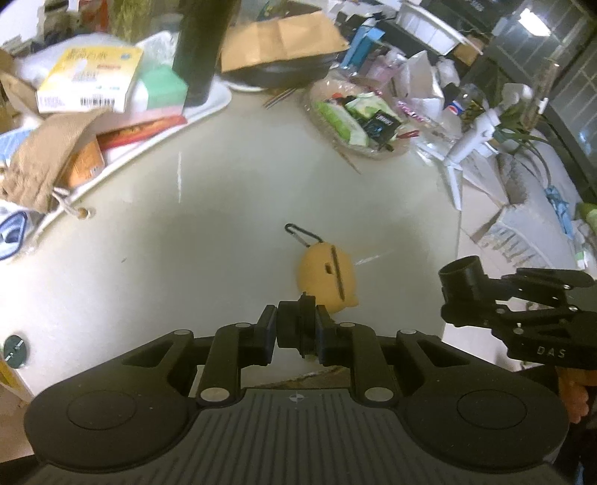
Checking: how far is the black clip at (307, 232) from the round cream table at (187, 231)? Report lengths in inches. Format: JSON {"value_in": 5.4}
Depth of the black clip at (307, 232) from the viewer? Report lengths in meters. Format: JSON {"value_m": 0.322}
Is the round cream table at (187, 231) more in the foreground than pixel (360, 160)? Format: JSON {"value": true}
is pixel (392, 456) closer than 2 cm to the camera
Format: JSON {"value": false}
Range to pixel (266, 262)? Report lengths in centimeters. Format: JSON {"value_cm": 28.4}
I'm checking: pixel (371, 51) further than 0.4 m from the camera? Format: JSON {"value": true}
